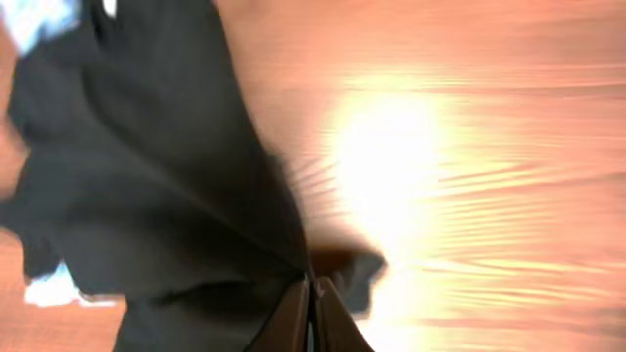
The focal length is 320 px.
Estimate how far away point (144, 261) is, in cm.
37.1
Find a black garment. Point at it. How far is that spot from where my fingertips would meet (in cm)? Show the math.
Where the fingertips would meet: pixel (311, 289), depth ≈ 9.5 cm
Black garment: pixel (153, 201), depth ≈ 37.8 cm
Ahead = object depth - fingertip depth = 37.8 - 9.5 = 28.3 cm
Right of the fingertips ≈ -19.2 cm
Down from the fingertips ≈ -0.4 cm
Distance = √(ahead² + right² + down²) = √(28.3² + (-19.2)² + (-0.4)²) = 34.2 cm
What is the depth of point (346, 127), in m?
0.383
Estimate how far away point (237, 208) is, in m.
0.379
